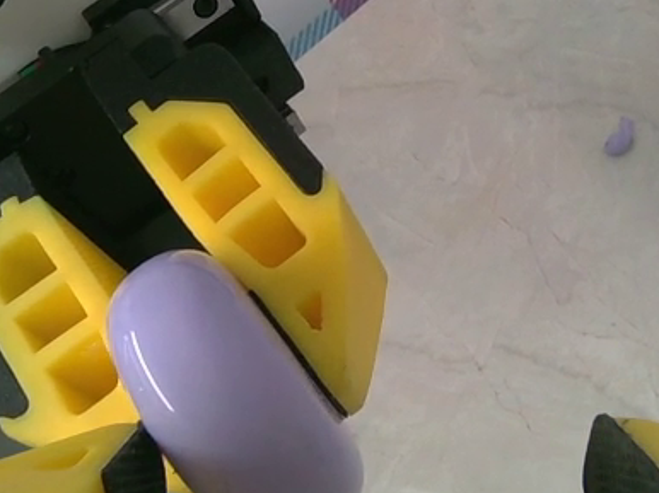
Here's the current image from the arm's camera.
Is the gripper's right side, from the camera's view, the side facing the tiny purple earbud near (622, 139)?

Yes

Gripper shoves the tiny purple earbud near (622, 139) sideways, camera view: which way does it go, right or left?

Right

